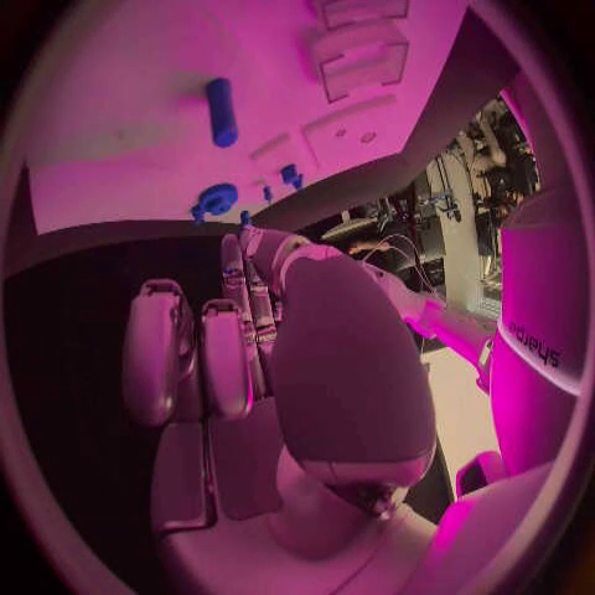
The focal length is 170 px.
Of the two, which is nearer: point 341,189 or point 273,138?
point 273,138

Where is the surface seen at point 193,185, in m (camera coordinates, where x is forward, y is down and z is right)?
(0.171, -0.114, -0.126)

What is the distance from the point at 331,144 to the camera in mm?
182

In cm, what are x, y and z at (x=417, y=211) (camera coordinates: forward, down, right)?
(55.0, -28.9, 52.2)

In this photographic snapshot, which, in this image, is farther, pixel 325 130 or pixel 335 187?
pixel 335 187

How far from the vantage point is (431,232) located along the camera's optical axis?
1.21 m

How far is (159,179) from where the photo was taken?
126 mm

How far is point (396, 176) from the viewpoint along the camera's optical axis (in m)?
0.38

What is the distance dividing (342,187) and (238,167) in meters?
0.29

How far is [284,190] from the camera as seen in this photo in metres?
0.29

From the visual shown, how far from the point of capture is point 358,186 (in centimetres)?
40.0

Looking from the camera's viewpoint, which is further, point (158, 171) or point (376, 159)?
point (376, 159)

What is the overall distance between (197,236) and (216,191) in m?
0.21

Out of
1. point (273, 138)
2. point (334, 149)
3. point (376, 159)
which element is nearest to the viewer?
point (273, 138)

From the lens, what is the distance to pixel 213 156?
14.3 centimetres

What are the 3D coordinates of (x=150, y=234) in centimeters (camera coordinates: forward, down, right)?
(23.2, -9.3, -26.4)

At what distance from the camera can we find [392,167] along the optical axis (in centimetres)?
31.1

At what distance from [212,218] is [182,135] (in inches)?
8.69

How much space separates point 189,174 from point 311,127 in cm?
14.4

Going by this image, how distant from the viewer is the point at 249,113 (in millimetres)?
108

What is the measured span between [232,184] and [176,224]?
14.2 centimetres

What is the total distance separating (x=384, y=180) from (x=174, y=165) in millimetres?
500

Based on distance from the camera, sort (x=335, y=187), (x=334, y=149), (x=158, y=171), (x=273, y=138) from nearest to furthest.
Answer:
1. (x=158, y=171)
2. (x=273, y=138)
3. (x=334, y=149)
4. (x=335, y=187)
